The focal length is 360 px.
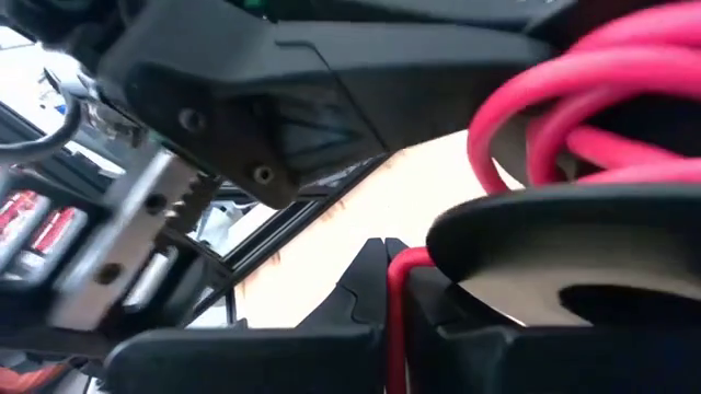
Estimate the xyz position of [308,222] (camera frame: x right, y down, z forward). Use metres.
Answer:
(-0.067, 0.046, 0.588)

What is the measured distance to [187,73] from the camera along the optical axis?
7.3 cm

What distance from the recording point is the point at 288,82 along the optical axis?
0.071 meters

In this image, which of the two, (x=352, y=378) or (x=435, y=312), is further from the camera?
(x=435, y=312)

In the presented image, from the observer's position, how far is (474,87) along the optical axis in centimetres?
6.1

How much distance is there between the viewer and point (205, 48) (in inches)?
2.93

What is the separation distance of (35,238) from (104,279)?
1.9 cm

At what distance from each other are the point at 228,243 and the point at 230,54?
0.688 meters

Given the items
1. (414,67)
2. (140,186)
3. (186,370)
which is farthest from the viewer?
(140,186)

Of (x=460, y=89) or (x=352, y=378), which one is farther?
(x=460, y=89)

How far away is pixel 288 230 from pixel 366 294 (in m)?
0.528

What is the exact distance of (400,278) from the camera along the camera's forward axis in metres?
0.081

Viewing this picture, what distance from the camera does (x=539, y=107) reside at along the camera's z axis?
61 millimetres

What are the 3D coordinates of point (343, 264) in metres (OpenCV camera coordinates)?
(-0.008, 0.094, 0.482)

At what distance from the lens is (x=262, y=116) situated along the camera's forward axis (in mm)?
90

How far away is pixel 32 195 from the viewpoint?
0.080 m

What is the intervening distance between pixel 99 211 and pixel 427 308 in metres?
0.084
